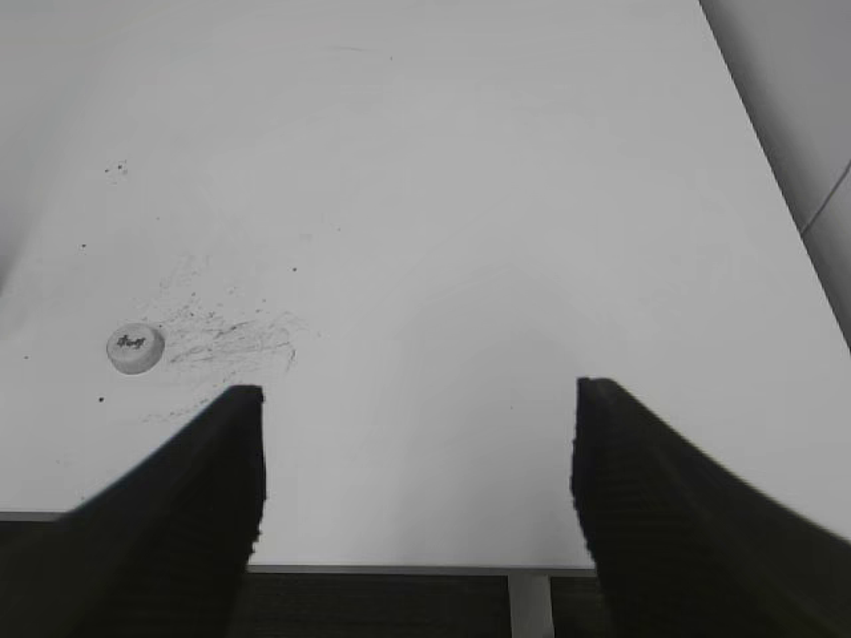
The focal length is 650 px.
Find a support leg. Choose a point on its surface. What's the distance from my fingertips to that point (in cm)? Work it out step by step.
Where the fingertips would meet: at (422, 431), depth ≈ 12.1 cm
Support leg: at (531, 605), depth ≈ 93.7 cm
Forward = object depth - fingertip depth = 93.7 - 12.1 = 81.6 cm
Right of the fingertips ≈ 14.7 cm
Down from the fingertips ≈ 41.8 cm
Straight-line distance = sqrt(forward^2 + right^2 + down^2) = sqrt(81.6^2 + 14.7^2 + 41.8^2) = 92.9 cm
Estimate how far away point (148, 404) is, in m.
0.381
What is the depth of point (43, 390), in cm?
38.7
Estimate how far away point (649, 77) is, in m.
0.563
